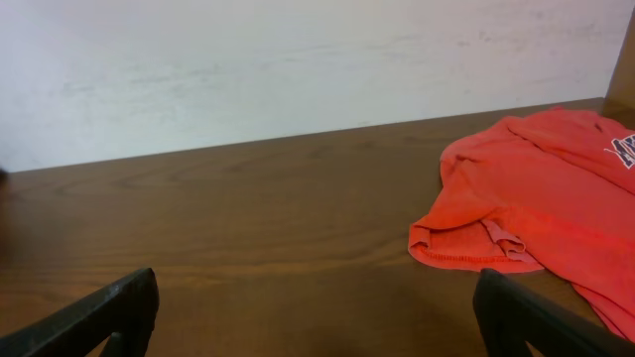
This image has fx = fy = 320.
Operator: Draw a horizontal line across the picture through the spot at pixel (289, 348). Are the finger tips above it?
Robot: Yes.
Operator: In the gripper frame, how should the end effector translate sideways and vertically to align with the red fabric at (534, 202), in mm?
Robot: Move the gripper 230 mm right and 93 mm down.
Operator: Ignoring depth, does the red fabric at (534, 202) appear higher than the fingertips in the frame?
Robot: Yes.
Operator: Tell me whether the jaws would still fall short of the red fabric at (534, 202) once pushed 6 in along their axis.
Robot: Yes
